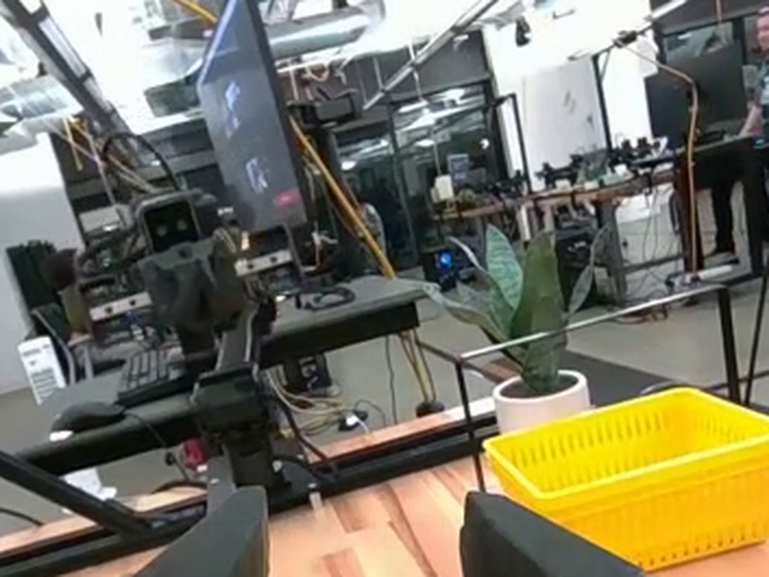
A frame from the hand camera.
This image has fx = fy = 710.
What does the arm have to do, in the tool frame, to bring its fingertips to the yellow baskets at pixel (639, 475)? 17.7 centimetres right / 13.1 centimetres down / 26.3 centimetres forward
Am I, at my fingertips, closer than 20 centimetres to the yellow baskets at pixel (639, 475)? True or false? False
